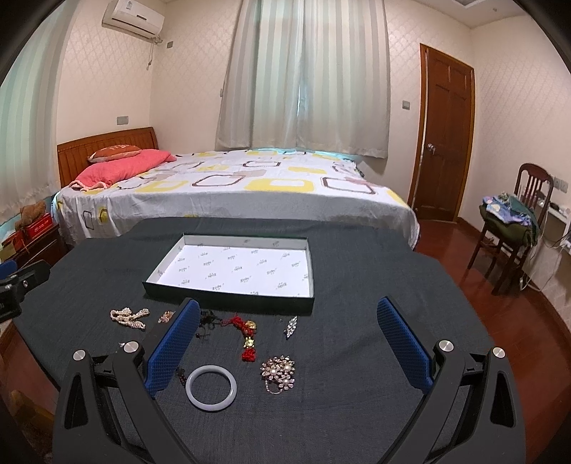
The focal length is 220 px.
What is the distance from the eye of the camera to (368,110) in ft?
5.64

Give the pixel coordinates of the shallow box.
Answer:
(228,289)

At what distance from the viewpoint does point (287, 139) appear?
1.91m

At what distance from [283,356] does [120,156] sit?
171.7cm

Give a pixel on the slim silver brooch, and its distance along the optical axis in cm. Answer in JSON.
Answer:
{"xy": [291, 325], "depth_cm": 33.0}

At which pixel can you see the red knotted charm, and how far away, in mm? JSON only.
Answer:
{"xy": [246, 335], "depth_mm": 312}

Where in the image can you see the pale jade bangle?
(212, 387)

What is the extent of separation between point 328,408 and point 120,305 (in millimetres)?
413

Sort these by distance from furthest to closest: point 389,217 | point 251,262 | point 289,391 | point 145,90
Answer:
point 145,90 → point 389,217 → point 251,262 → point 289,391

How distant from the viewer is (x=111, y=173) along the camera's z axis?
3.360ft

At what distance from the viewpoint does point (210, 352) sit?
11.03 inches

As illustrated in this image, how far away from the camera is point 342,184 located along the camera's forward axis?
903mm

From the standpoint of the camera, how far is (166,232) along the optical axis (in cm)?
63.1

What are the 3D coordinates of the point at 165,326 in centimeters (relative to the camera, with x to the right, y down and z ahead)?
(-5.3, 3.7, 7.8)

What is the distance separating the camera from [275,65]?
157.2 centimetres

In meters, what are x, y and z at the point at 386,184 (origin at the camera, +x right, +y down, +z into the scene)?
(1.040, -0.580, 2.113)

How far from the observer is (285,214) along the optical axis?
75.1 cm

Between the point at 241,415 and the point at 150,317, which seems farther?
the point at 150,317

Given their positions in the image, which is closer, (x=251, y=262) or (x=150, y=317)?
(x=150, y=317)

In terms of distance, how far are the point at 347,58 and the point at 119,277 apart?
2296mm

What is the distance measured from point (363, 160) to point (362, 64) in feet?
3.33
